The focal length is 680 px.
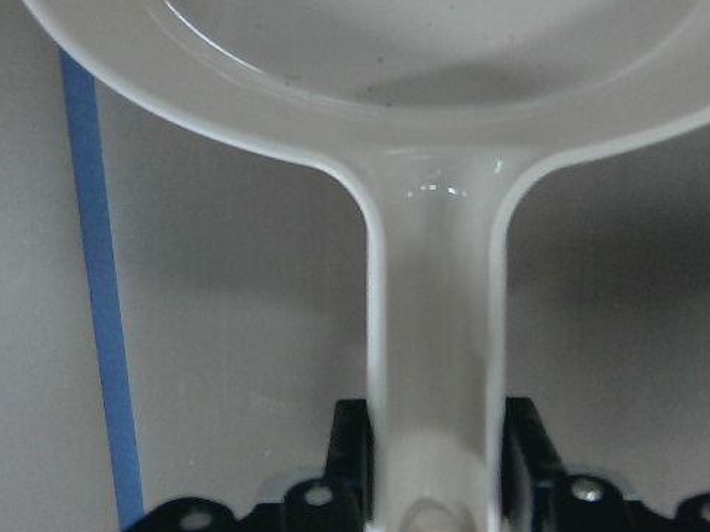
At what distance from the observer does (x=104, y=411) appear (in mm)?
238

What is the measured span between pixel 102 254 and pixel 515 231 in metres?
0.13

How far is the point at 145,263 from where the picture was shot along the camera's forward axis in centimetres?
22.4

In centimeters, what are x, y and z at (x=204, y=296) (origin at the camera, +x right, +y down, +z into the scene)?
(-4.9, 1.0, 22.5)

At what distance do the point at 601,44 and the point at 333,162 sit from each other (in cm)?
9.8

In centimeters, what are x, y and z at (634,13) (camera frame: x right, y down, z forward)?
(8.2, -7.4, 19.5)

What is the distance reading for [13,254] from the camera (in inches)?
8.95

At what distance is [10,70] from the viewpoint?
21.3 cm

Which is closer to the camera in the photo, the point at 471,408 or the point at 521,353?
the point at 471,408

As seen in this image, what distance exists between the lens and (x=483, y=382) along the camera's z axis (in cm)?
15.8

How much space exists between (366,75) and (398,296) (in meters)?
0.08

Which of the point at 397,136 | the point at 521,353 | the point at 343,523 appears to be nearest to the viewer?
the point at 343,523

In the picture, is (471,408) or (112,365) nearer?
(471,408)

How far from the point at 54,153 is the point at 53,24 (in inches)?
2.66

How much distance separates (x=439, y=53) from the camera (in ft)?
0.67

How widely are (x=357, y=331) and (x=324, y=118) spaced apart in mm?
69

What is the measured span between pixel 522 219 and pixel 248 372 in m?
0.10

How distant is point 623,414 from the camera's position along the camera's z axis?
0.22m

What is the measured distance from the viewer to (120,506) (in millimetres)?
247

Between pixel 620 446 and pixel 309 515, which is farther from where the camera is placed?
pixel 620 446

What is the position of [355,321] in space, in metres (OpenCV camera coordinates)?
(0.000, 0.018, 0.222)

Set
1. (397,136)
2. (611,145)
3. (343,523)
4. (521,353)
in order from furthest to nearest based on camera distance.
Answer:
(521,353) → (397,136) → (611,145) → (343,523)

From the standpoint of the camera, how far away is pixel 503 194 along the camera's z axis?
0.15 metres
